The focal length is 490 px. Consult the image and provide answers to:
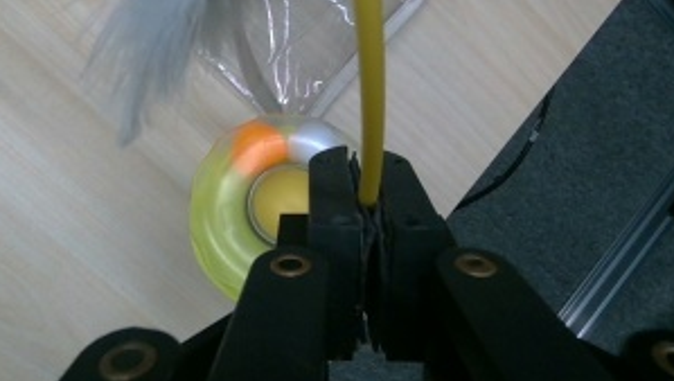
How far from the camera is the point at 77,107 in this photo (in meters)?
0.317

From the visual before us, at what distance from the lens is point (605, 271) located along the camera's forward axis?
1145 mm

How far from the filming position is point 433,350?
76 mm

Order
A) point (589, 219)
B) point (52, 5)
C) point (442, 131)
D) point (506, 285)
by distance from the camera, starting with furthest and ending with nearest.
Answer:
point (589, 219) > point (442, 131) > point (52, 5) > point (506, 285)

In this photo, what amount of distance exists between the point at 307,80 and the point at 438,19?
4.51 inches

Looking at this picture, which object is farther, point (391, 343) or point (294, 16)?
point (294, 16)

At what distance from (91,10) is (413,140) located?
246 millimetres

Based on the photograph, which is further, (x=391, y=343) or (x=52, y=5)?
(x=52, y=5)

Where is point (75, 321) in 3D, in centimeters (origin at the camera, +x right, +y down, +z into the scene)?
(-17.3, 8.7, 32.2)

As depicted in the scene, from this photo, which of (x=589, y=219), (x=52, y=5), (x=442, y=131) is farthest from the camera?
(x=589, y=219)

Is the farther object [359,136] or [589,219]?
[589,219]

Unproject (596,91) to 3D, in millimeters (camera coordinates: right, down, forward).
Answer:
(586, -226, 1122)

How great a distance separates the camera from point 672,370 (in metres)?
0.058

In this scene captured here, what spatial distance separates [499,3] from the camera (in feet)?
1.259

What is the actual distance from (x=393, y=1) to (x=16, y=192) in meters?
0.294

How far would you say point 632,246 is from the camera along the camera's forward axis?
1.156 metres

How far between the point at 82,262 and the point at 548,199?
1.010m

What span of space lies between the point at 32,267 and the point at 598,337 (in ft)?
3.878

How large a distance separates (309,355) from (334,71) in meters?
0.313

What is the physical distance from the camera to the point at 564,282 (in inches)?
44.29

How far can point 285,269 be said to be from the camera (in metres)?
0.076

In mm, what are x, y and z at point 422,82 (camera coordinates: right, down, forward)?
(65, -83, 371)

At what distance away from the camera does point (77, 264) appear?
32.0cm
